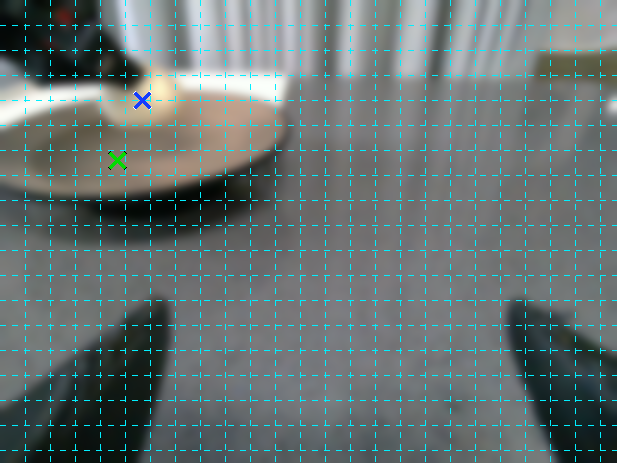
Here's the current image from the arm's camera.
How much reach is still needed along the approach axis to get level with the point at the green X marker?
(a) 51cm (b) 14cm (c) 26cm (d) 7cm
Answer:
(c)
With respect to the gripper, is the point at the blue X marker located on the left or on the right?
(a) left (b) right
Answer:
(a)
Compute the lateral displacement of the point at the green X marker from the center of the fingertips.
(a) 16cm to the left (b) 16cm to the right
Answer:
(a)
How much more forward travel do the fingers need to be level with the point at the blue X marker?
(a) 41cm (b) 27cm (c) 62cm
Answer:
(b)
